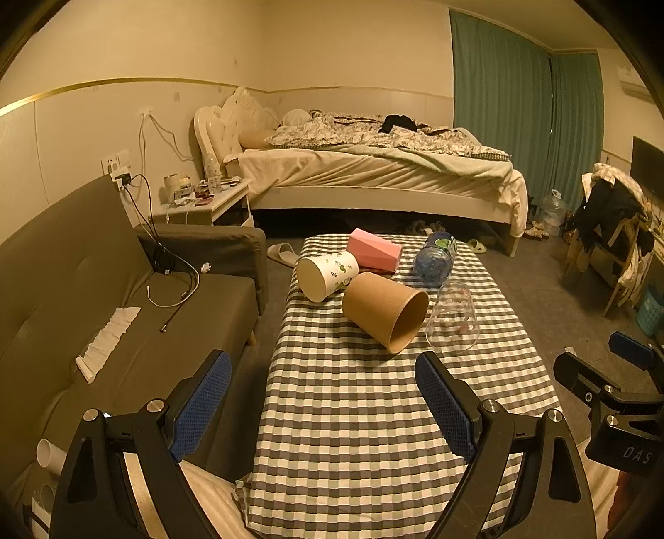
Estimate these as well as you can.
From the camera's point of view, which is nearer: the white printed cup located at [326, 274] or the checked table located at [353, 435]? checked table
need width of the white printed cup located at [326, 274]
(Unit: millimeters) 62
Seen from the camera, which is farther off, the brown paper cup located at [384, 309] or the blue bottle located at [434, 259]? blue bottle
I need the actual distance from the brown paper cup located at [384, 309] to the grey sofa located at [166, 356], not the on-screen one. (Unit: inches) 22.9
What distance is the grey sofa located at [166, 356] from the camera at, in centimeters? 56.6
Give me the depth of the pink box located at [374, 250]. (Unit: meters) 0.451
